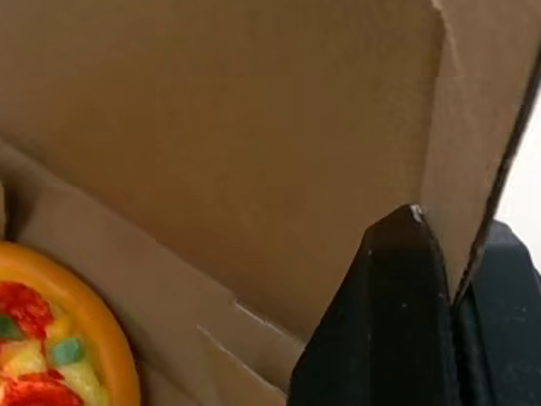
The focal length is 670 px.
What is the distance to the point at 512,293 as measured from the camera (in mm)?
67

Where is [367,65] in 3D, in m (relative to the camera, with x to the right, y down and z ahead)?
(0.013, -0.019, 0.092)

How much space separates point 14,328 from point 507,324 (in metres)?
0.21

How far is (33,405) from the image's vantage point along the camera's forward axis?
0.740ft

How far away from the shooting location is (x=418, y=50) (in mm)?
83

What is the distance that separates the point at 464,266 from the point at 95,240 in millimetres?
215

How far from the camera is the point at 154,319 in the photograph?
25.4 cm

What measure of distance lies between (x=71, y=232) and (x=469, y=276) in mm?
226

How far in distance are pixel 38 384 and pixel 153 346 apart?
45mm

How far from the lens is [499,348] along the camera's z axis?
0.06 meters

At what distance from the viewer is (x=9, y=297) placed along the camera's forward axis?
9.94 inches

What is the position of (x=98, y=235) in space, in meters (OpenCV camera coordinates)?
(-0.063, 0.012, 0.265)

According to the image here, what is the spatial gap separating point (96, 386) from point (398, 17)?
0.19 meters

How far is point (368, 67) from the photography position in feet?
0.30

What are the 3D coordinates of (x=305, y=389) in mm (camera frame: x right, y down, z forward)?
(3, 18, 65)

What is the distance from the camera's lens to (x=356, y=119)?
3.93 inches

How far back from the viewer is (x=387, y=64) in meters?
0.09
